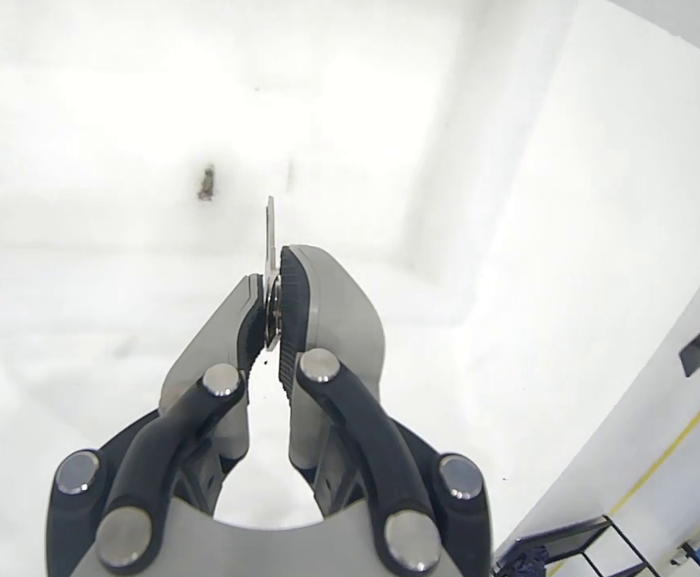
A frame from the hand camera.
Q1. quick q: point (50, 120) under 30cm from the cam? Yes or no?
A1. Yes.

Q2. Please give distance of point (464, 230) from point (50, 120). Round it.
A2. Around 22cm.

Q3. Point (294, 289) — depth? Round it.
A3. Around 11cm.

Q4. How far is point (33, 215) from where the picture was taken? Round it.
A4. Around 14cm.

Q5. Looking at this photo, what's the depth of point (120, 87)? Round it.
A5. Around 13cm.

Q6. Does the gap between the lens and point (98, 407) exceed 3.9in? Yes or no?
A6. Yes.

